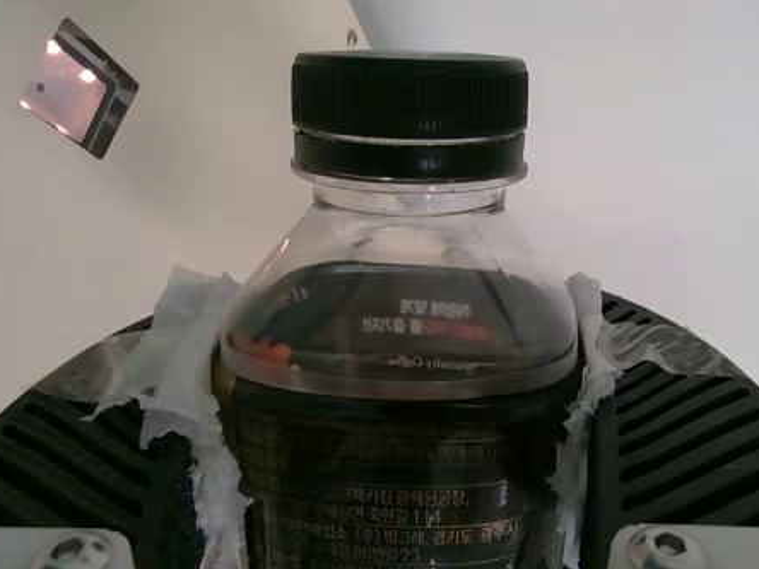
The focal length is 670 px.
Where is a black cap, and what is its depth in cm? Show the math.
Position in the image: (351, 94)
Endpoints: (410, 53), (410, 178)
Apparent span = 178 - 53 = 125 px
Real span ~ 1.7 cm
Depth = focal length * real span / apparent span = 670 * 1.7 / 125 = 9.1 cm
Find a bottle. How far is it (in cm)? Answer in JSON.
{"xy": [397, 359], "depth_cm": 9.1}
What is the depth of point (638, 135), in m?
0.681
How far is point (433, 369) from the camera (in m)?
0.090
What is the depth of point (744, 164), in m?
0.672
